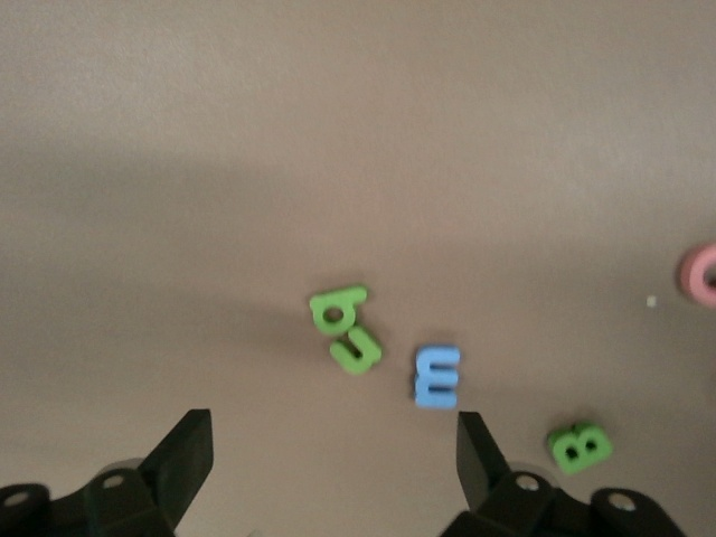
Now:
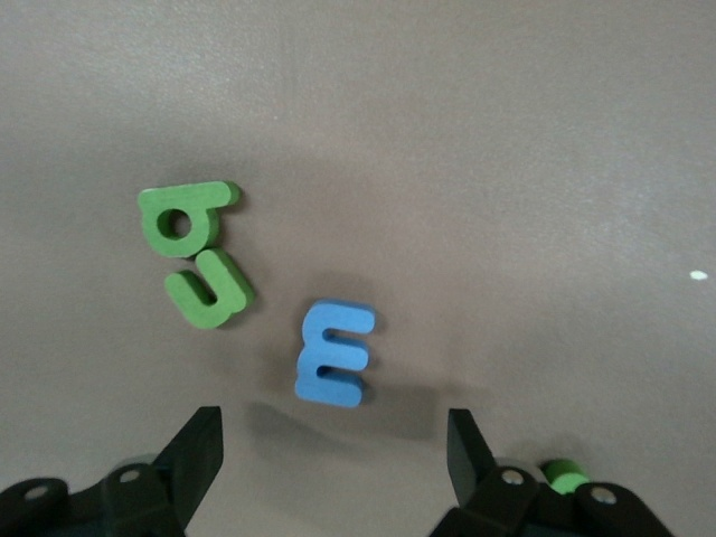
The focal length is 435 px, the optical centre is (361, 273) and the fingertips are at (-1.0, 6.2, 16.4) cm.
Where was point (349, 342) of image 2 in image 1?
[446, 370]
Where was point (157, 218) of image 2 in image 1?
[322, 313]
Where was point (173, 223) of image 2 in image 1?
[331, 313]
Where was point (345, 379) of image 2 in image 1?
[446, 391]
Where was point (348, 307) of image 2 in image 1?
[443, 350]
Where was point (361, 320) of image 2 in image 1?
[451, 356]
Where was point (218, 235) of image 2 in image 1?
[359, 316]
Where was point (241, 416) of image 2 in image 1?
[384, 423]
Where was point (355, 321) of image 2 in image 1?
[447, 357]
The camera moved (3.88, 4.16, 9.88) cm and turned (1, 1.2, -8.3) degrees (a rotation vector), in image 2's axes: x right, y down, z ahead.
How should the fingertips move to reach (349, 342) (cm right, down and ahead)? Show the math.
Match in image 1: (446, 370)
Lens distortion: small
Without the rotation = (446, 370) rotated by (-1, -1.2, 8.3) degrees = (422, 388)
Shift in x = 422 − 349 = 73 px
Pixels from centre = 422 − 361 = 61 px
Depth = (focal length × move right − pixels from centre × move ahead) ÷ shift = (435 × 3.88 − 61 × 9.88) ÷ 73 = (1687.8 − 602.68) ÷ 73 = 1085.12 ÷ 73 = 14.9 cm
Right of the camera = (x − centre x) × depth ÷ focal length = (349 − 361) × 14.9 ÷ 435 = -0.4 cm
Down from the camera = (y − centre y) × depth ÷ focal length = (342 − 273) × 14.9 ÷ 435 = 2.4 cm
From the fingertips = (right, down, depth) − fingertips = (-0.4, 2.4, 14.9) − (-1.0, 6.2, 16.4) = (0.6, -3.8, -1.5) cm
Is that point where the fingertips would close? no
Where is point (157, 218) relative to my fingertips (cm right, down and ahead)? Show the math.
Match in image 1: (322, 313)
Lens distortion: small
Without the rotation = (322, 313) rotated by (-1, -1.2, 8.3) degrees = (307, 314)
Shift in x = 307 − 157 = 150 px
Pixels from centre = 307 − 361 = -54 px
Depth = (focal length × move right − pixels from centre × move ahead) ÷ shift = (435 × 3.88 − (-54) × 9.88) ÷ 150 = (1687.8 − (-533.52)) ÷ 150 = 2221.32 ÷ 150 = 14.8 cm
Right of the camera = (x − centre x) × depth ÷ focal length = (157 − 361) × 14.8 ÷ 435 = -6.9 cm
Down from the camera = (y − centre y) × depth ÷ focal length = (218 − 273) × 14.8 ÷ 435 = -1.9 cm
From the fingertips = (right, down, depth) − fingertips = (-6.9, -1.9, 14.8) − (-1.0, 6.2, 16.4) = (-5.9, -8.1, -1.6) cm
Is that point where the fingertips would close? no
